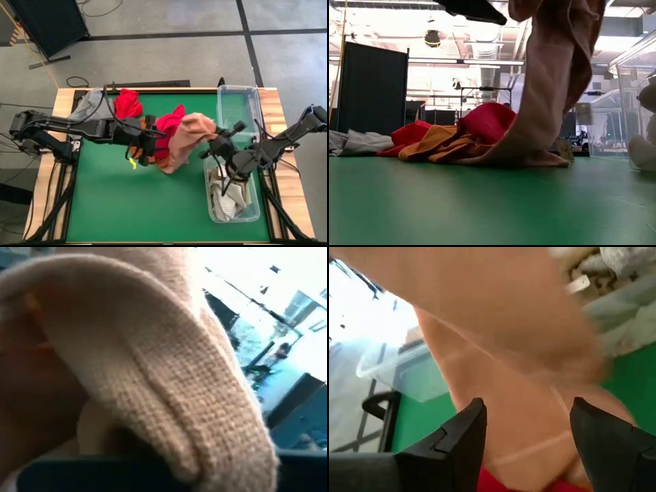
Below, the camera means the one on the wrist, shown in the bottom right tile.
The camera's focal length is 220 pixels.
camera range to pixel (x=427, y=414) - 51.3 cm
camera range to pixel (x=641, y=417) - 29.5 cm
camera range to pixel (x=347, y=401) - 265.1 cm
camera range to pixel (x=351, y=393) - 272.8 cm
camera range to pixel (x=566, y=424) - 25.0 cm
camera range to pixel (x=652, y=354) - 34.3 cm
